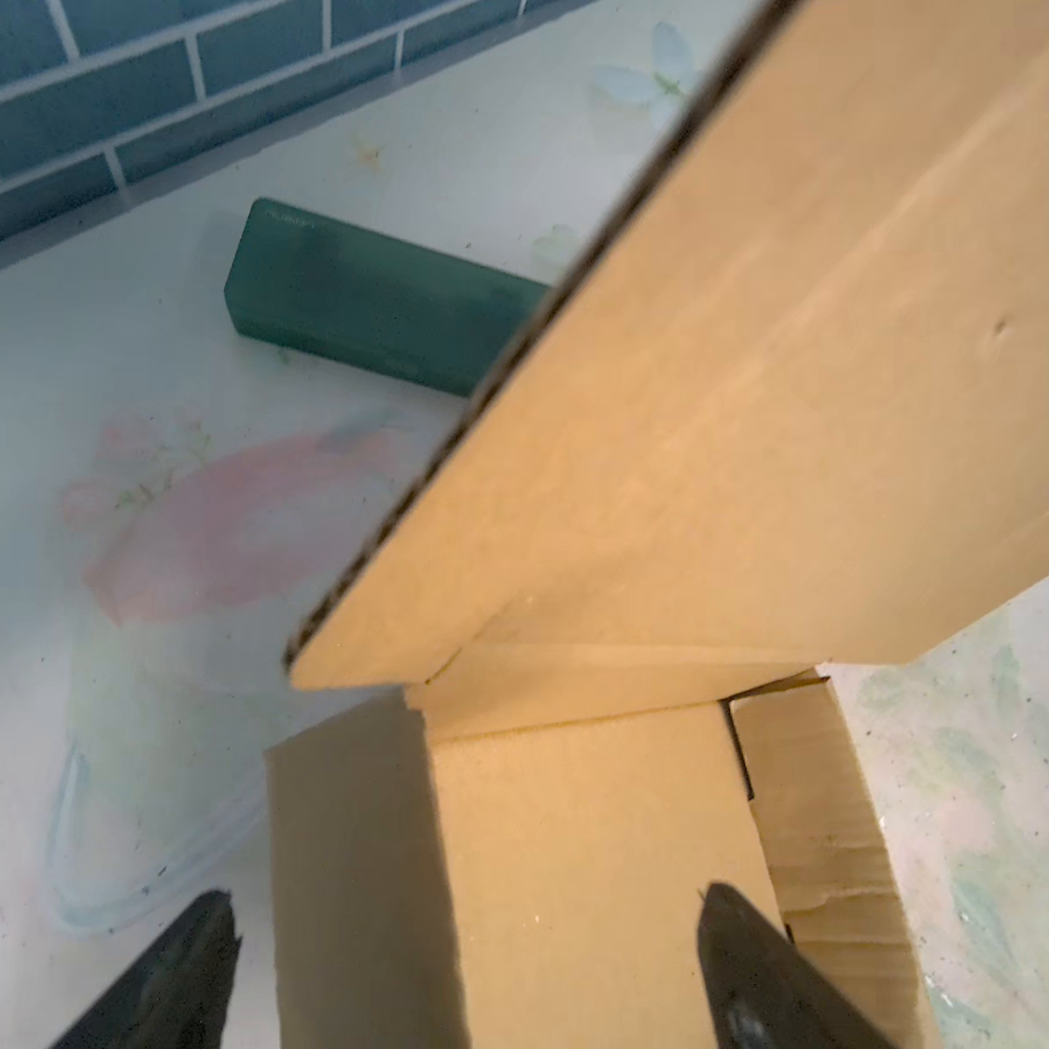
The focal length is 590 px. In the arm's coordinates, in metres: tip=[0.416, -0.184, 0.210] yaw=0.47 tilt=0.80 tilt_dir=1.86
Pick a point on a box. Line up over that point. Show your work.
Box: at (877, 355)
Where the gripper would land: (454, 914)
Gap right in the picture ≈ 0.044 m
Gap up in the picture ≈ 0.065 m
Picture right, in the arm's axes = (cos(yaw), sin(yaw)) = (cos(0.47), sin(0.47)) = (0.892, 0.453)
Picture up, in the arm's axes = (-sin(yaw), cos(yaw)) = (-0.453, 0.892)
Move = gap right × picture right + gap up × picture up = 0.044 × (0.892, 0.453) + 0.065 × (-0.453, 0.892) = (0.010, 0.078) m
Target = tip + move = (0.416, -0.184) + (0.010, 0.078) = (0.426, -0.106) m
Length of the move = √(0.010² + 0.078²) = 0.079 m
Lined up already (within 0.02 m)? 0.079 ≥ 0.02, so no
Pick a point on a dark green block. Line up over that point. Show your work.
Dark green block: at (340, 293)
Where the gripper would land: (454, 914)
Gap right in the picture ≈ -0.034 m
Gap up in the picture ≈ 0.258 m
Picture right, in the arm's axes = (cos(yaw), sin(yaw)) = (cos(0.47), sin(0.47)) = (0.892, 0.453)
Picture up, in the arm's axes = (-sin(yaw), cos(yaw)) = (-0.453, 0.892)
Move = gap right × picture right + gap up × picture up = -0.034 × (0.892, 0.453) + 0.258 × (-0.453, 0.892) = (-0.147, 0.215) m
Target = tip + move = (0.416, -0.184) + (-0.147, 0.215) = (0.269, 0.031) m
Length of the move = √((-0.147)² + 0.215²) = 0.260 m
Lined up already (within 0.02 m)? 0.260 ≥ 0.02, so no
